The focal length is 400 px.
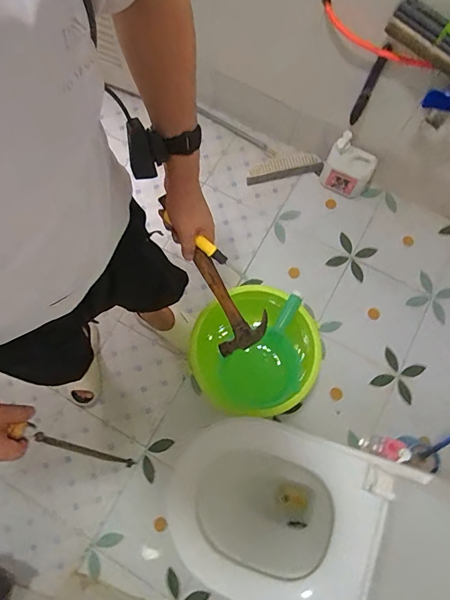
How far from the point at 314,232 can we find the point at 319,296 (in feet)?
0.74

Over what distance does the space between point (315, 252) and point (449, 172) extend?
475 mm

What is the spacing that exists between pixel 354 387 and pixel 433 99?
82.4 centimetres

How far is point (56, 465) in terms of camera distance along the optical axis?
122.6cm

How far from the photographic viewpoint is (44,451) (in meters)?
1.23

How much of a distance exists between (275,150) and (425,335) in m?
0.82

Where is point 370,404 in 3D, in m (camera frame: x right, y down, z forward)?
(0.443, 0.316, 1.256)

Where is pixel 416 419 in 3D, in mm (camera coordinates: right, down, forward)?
(563, 348, 1214)

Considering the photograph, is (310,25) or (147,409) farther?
(147,409)

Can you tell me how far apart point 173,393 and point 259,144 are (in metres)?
0.95

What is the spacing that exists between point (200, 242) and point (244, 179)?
3.049ft

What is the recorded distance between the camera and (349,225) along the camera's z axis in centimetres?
139.1

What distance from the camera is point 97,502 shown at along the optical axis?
1.21 metres

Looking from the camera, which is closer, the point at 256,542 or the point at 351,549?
the point at 351,549

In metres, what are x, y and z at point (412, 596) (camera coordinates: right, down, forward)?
(0.321, 0.508, 0.719)

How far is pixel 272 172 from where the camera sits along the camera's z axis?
57.46 inches

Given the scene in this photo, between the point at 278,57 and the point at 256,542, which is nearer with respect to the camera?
the point at 256,542

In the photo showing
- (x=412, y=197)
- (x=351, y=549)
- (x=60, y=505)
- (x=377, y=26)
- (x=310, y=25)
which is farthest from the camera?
(x=412, y=197)

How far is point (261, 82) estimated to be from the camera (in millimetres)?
1305

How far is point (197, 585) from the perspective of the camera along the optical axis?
1145 millimetres

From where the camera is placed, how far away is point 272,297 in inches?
41.07

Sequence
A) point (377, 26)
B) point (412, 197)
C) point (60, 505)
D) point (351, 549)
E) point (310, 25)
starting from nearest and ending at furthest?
point (351, 549), point (377, 26), point (310, 25), point (60, 505), point (412, 197)

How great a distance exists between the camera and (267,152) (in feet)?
4.83
